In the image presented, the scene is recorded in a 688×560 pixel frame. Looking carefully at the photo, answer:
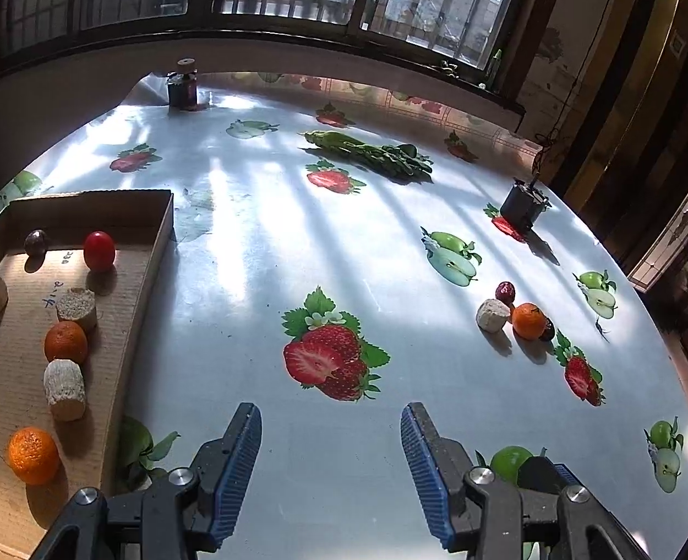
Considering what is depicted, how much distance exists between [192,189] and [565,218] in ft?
1.967

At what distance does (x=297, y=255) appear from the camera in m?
0.291

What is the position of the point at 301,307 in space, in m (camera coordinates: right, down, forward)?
(-0.031, 0.021, 0.250)

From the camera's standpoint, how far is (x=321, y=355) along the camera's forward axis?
225 millimetres

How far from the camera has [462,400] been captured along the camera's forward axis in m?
0.225

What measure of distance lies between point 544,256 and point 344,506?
0.431 m

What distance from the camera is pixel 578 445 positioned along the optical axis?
21.5 cm

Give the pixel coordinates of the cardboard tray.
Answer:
(143, 302)

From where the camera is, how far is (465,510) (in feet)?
0.207

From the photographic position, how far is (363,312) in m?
0.263

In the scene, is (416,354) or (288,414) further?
(416,354)

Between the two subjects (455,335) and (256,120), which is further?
(256,120)

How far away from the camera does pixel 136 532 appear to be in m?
0.053

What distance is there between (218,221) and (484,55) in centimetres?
142.2

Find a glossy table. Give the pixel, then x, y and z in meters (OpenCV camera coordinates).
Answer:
[245, 258], at (-0.082, -0.019, 0.274)

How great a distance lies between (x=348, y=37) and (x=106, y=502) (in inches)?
56.83

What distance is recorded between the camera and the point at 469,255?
367 millimetres

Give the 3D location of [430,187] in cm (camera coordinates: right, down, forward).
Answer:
(12.4, -13.5, 46.8)

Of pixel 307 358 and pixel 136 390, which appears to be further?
pixel 307 358
